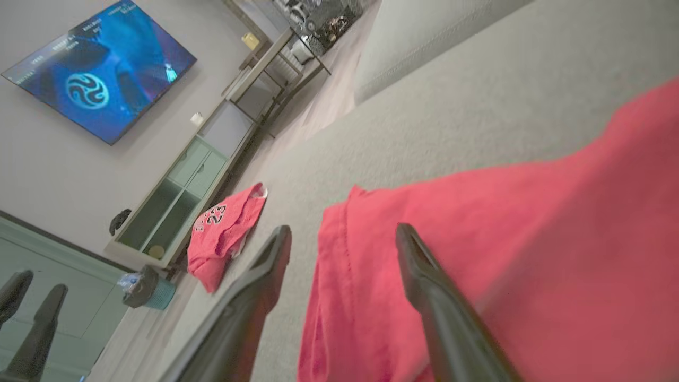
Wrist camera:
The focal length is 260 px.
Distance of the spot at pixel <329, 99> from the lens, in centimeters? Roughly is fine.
approx. 179 cm
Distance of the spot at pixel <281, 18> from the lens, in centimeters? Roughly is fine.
approx. 323 cm
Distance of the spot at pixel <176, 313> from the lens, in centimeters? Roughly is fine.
approx. 156 cm
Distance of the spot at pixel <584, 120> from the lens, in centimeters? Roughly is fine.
approx. 12 cm
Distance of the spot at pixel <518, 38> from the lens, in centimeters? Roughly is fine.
approx. 20 cm
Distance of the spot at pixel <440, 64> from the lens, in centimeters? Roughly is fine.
approx. 27 cm
